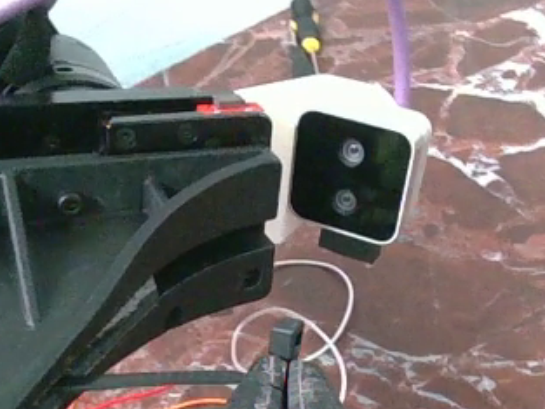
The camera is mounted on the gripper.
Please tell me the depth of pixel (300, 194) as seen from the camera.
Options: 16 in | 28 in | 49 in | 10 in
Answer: 10 in
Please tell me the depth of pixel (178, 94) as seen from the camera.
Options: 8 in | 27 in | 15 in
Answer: 8 in
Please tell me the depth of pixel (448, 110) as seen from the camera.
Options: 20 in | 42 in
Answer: 20 in
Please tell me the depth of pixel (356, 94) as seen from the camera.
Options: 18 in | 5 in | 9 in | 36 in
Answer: 9 in
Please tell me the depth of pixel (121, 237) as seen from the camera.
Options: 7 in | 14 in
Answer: 7 in
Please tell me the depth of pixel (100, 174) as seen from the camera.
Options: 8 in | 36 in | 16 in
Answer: 8 in
